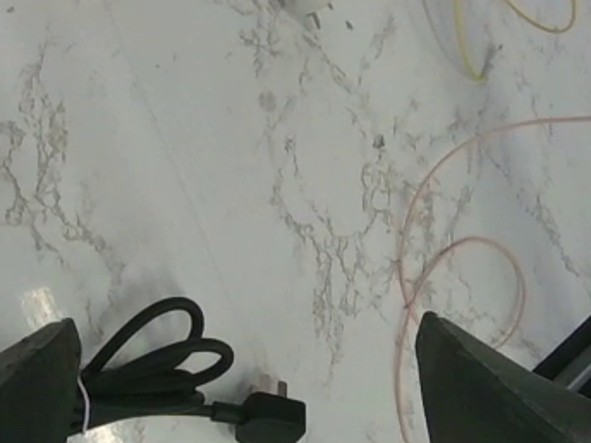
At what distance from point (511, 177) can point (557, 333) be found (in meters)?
0.14

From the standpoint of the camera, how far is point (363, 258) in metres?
0.46

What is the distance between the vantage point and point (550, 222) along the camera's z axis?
0.60 m

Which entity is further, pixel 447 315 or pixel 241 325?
pixel 447 315

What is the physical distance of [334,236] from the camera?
45.1cm

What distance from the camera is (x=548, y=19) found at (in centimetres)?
63.5

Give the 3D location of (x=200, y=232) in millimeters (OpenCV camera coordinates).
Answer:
(-56, 7, 390)

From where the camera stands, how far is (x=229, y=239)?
0.40m

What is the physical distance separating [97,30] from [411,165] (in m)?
0.24

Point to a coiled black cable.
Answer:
(167,361)

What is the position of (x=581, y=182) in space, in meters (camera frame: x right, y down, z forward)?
(0.263, -0.035, 0.639)

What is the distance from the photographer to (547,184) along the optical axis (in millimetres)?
606

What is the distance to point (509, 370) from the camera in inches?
4.44

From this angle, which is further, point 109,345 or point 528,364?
point 528,364

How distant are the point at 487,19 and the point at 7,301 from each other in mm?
446

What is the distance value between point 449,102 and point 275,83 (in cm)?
16.7

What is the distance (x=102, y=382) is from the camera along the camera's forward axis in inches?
12.35

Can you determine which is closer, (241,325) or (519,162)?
(241,325)
